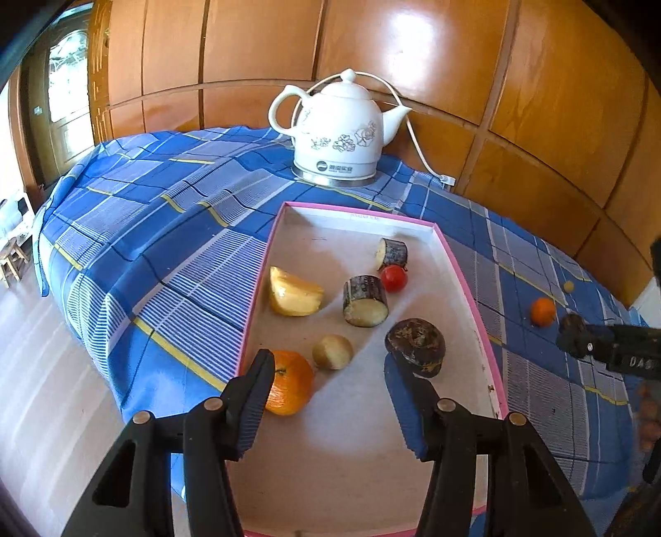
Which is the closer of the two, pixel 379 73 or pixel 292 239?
pixel 292 239

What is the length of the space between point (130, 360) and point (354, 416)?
188mm

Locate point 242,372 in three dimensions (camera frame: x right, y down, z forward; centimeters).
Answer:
(-5.3, 5.2, 14.5)

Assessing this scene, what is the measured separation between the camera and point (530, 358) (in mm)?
212

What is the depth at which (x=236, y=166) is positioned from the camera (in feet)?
1.265

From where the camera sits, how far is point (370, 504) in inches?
4.55

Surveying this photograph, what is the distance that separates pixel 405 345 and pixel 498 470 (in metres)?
0.128

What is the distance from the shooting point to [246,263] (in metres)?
0.246

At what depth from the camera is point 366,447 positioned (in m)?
0.143

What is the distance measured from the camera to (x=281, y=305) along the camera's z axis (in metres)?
0.193

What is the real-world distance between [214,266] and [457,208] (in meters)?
0.420

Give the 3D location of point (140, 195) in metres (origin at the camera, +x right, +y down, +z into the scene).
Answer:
(-0.327, -0.161, 0.330)

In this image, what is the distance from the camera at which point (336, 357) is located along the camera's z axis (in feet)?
0.545

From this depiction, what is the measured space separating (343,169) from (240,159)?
0.192 meters

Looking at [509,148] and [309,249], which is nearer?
[309,249]

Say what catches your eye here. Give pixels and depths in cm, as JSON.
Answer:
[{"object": "orange", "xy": [289, 386], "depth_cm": 13.6}]

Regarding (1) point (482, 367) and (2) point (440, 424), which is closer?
(2) point (440, 424)

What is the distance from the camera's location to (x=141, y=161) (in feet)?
1.446
